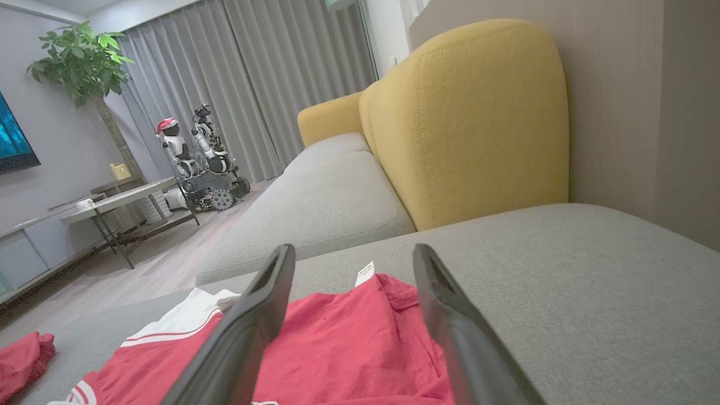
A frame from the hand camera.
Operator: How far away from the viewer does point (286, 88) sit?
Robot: Looks like 362.8 centimetres.
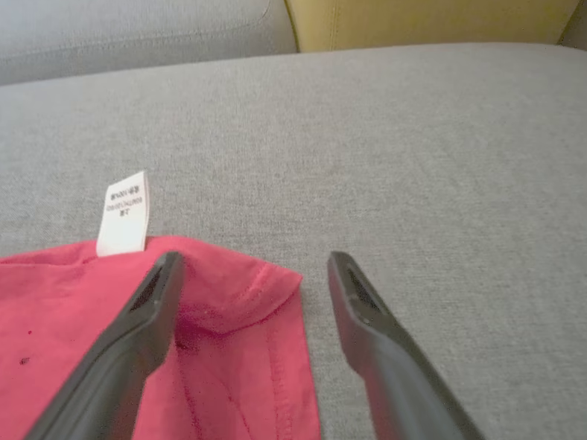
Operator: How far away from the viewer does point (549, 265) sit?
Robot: Looks like 18.4 centimetres.
